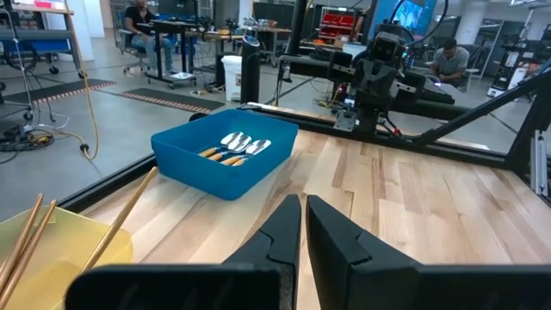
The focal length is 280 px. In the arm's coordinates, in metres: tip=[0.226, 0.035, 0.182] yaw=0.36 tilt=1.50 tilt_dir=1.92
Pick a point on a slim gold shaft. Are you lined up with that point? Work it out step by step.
Slim gold shaft: at (115, 226)
Where the gripper would land, going straight down: below the picture
Offset right in the picture ≈ -0.151 m
Offset up in the picture ≈ 0.121 m
Picture right, in the arm's axes = (cos(yaw), sin(yaw)) = (cos(0.36), sin(0.36)) = (0.936, 0.352)
Picture up, in the arm's axes = (-sin(yaw), cos(yaw)) = (-0.352, 0.936)
Move = offset right × picture right + offset up × picture up = -0.151 × (0.936, 0.352) + 0.121 × (-0.352, 0.936) = (-0.184, 0.060) m
New position = tip + move = (0.226, 0.035) + (-0.184, 0.060) = (0.042, 0.095) m
Length of the move = √((-0.184)² + 0.060²) = 0.194 m
Lined up (within 0.02 m)? 0.194 ≥ 0.02, so no
